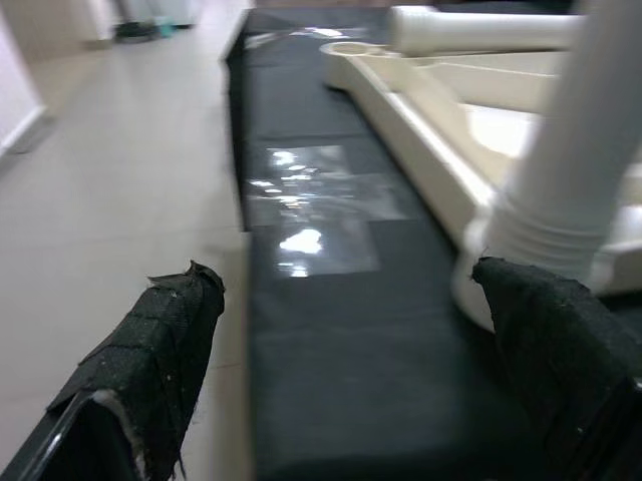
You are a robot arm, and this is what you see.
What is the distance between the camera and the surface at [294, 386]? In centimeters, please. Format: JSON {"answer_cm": 16.2}
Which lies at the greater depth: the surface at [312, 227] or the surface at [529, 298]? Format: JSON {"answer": "surface at [312, 227]"}
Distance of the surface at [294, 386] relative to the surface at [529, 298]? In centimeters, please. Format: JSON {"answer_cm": 10.6}
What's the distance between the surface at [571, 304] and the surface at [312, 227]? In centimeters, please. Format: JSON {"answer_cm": 18.5}
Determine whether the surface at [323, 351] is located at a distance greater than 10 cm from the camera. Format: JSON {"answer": true}
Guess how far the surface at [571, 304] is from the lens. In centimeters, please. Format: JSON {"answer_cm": 7.4}
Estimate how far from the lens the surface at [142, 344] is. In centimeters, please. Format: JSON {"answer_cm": 6.7}
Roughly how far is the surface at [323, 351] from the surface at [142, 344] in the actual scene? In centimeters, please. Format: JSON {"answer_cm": 11.7}
